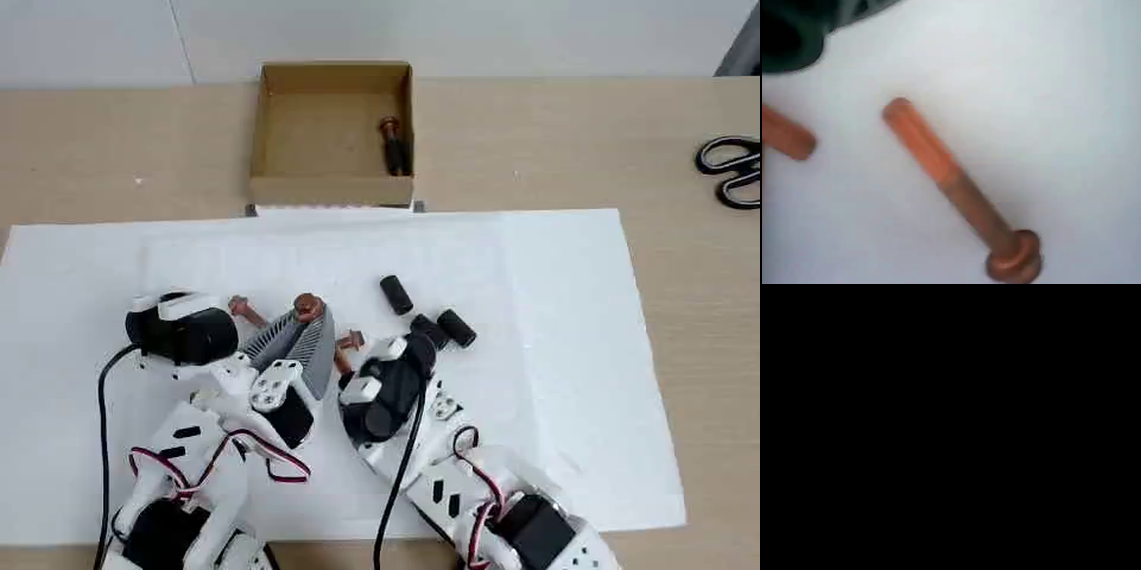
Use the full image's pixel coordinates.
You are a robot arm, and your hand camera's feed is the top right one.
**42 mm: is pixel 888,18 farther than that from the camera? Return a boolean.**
True

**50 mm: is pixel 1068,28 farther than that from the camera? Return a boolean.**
True

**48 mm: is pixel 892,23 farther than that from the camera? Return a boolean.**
True

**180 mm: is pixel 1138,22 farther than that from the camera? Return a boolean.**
False

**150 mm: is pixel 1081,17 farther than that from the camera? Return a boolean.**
False

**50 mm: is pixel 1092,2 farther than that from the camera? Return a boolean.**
True

